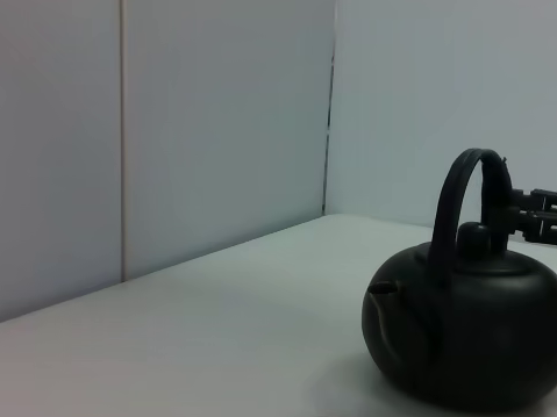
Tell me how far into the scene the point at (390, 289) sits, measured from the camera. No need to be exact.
0.38m
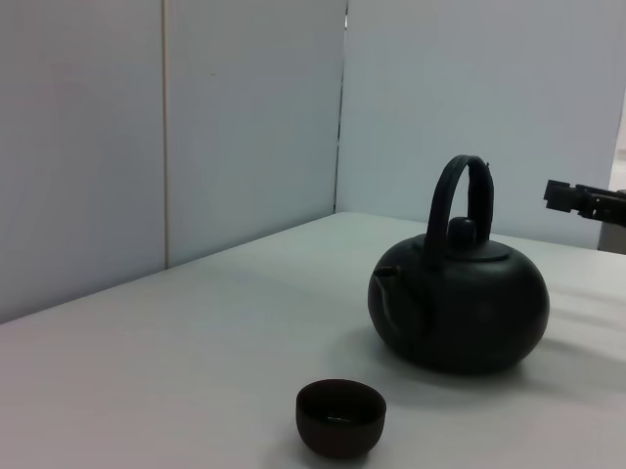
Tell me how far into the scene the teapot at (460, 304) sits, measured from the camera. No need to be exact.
0.40m
